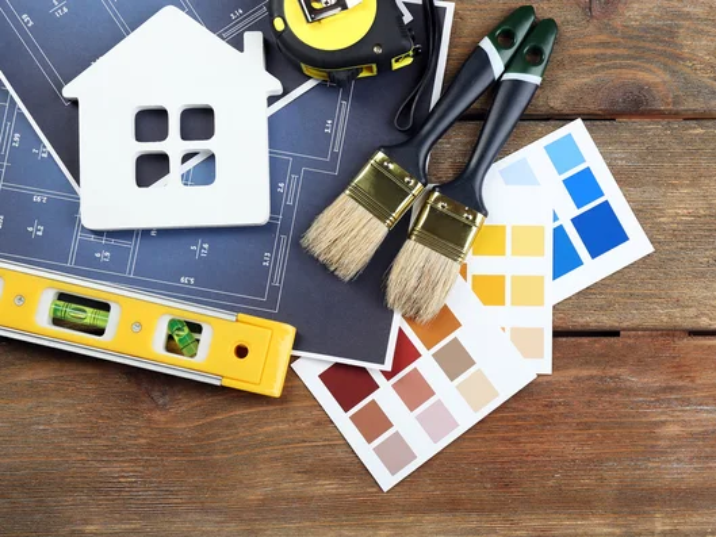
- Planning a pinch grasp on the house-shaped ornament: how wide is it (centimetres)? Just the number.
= 12.9
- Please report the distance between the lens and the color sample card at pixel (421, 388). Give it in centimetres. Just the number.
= 73.5
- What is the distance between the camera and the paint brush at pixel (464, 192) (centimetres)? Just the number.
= 71.5
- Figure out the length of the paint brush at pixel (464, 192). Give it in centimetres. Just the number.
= 19.8
